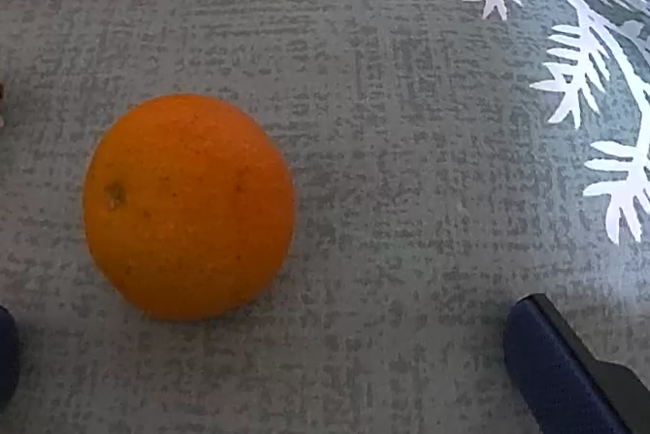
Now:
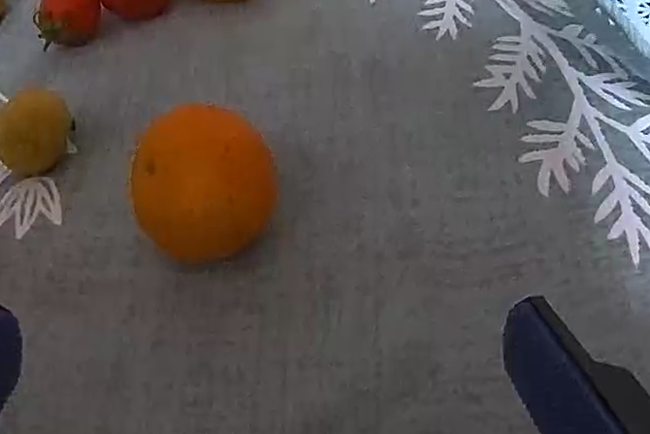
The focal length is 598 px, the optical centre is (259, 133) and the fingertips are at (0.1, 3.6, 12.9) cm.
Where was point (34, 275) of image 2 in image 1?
out of view
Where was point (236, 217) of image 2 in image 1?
[238, 277]
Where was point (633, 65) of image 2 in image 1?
out of view
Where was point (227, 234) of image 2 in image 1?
[224, 295]
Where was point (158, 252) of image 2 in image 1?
[116, 297]
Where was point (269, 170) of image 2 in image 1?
[285, 212]
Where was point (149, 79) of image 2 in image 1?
[103, 32]
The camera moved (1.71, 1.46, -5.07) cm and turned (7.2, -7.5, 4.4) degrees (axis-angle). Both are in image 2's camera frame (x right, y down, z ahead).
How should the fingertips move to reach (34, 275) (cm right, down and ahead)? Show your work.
Same point in image 1: out of view, so can't triangulate
Depth by eye: about 16.5 cm
Right of the camera: about -6.7 cm
Down from the camera: about 4.2 cm
Offset = (right, down, depth) - fingertips = (-6.7, 4.2, 16.5) - (0.1, 3.6, 12.9) = (-6.8, 0.6, 3.6) cm
Would the fingertips close on that exact spot? no
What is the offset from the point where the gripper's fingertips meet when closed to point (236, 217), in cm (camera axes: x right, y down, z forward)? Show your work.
Same point in image 1: (238, 277)
Lens distortion: small
Corrected for the turn = (238, 277) rotated by (-7.2, 7.5, -4.4) degrees = (332, 359)
Disparity in y = 359 - 217 = 142 px
Pixels from centre = 359 - 133 = 226 px
Depth = (focal length * move down - pixels from centre * move ahead) / disparity = (598 * 1.46 - 226 * (-5.07)) / 142 = (873.08 - (-1145.82)) / 142 = 2018.9 / 142 = 14.2 cm
Right of the camera = (x - centre x) * depth / focal length = (236 - 259) * 14.2 / 598 = -0.5 cm
Down from the camera = (y - centre y) * depth / focal length = (217 - 133) * 14.2 / 598 = 2.0 cm
Offset = (right, down, depth) - fingertips = (-0.5, 2.0, 14.2) - (0.1, 3.6, 12.9) = (-0.6, -1.6, 1.3) cm
Would the fingertips close on that exact spot? no
